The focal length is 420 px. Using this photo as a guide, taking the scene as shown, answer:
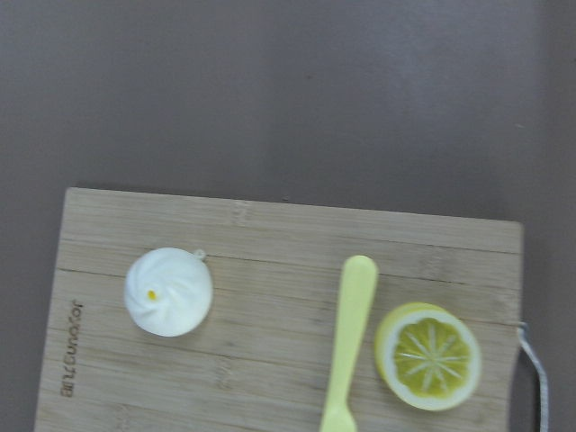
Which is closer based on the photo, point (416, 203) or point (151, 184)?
point (416, 203)

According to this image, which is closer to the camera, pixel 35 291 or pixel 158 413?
pixel 158 413

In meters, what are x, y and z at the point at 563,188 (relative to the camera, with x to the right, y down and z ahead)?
(0.193, -0.018, 0.289)

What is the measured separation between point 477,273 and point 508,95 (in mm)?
137

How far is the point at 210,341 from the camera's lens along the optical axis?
0.941 ft

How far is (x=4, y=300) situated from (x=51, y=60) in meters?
0.22

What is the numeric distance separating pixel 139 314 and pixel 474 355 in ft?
0.67

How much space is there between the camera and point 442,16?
319 millimetres

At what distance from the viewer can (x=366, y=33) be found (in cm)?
32.7

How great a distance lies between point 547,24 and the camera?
0.30 meters

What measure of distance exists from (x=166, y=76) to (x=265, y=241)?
176mm

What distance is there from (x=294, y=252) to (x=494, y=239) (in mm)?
128

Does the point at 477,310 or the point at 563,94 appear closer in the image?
the point at 477,310

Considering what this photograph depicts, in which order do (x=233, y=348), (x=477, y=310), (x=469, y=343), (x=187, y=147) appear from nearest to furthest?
(x=469, y=343)
(x=477, y=310)
(x=233, y=348)
(x=187, y=147)

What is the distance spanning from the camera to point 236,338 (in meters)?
0.28

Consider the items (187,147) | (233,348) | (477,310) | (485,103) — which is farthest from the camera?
(187,147)

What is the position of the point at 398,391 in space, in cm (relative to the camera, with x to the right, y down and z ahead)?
(6.6, 10.6, 24.9)

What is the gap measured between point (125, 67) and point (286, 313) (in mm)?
254

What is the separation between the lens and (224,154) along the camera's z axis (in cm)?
33.8

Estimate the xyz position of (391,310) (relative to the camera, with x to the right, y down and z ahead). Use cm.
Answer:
(6.7, 6.2, 26.9)

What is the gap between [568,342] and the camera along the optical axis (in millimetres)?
281

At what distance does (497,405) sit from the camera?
254 millimetres

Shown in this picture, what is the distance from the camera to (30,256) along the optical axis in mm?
357
